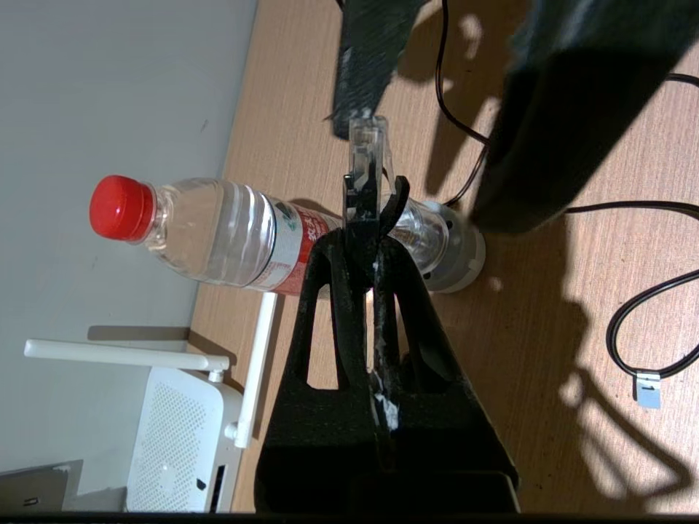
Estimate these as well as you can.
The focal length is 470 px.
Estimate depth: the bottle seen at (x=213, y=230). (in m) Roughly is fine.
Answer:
Around 0.27 m.
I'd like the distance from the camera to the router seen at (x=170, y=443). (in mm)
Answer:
Roughly 446 mm.
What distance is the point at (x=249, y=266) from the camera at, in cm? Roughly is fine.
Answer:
Maybe 29 cm.
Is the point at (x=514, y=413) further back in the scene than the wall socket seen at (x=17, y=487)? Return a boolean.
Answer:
False
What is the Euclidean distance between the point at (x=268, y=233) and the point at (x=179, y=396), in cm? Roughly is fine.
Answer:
Roughly 25 cm in a straight line.
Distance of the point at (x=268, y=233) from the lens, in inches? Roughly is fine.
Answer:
Maybe 11 in.
